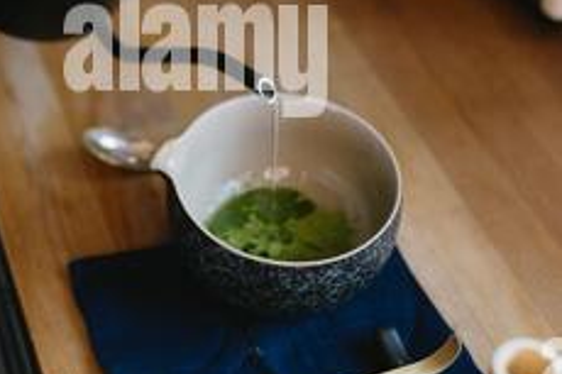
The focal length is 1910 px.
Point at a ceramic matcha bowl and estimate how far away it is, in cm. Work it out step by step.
Position in the image: (311, 169)
Edge pixels: (150, 167), (397, 228)
Size in pixels = √((397 - 150)² + (228 - 167)²) = 254 px
Real size ≈ 13.8 cm
Depth = focal length × real size / size in pixels = 1910 × 13.8 / 254 = 103.8 cm
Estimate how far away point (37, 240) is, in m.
1.070
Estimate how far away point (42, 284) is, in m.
1.045
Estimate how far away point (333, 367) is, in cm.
99.2
